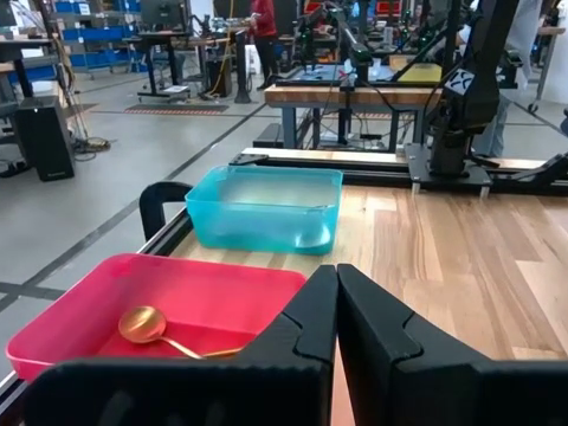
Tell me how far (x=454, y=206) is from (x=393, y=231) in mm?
131

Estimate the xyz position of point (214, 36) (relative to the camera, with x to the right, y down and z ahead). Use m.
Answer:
(-0.924, -2.376, 5.203)

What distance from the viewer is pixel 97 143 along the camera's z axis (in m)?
3.722

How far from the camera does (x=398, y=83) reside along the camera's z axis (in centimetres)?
158.9

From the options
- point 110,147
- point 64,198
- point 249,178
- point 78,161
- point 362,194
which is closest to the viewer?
point 249,178

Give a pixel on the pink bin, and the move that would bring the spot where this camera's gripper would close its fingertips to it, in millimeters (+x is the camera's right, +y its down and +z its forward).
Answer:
[201,298], offset (-90, 58, 244)

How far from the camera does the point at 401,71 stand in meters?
1.573

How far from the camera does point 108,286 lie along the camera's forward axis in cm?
34.1

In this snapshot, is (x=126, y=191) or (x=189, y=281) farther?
(x=126, y=191)

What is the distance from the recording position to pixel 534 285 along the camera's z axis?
1.276 ft

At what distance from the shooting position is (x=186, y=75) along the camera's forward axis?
594.4cm

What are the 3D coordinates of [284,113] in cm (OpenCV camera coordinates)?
(0.4, -43.8, 168.7)

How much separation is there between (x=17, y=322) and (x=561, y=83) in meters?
5.794

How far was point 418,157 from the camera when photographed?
0.684 metres

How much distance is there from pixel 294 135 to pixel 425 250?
134.2 centimetres

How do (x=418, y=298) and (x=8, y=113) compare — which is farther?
(x=8, y=113)

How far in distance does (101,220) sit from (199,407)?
2.645 m

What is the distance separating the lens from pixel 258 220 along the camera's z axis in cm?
45.0
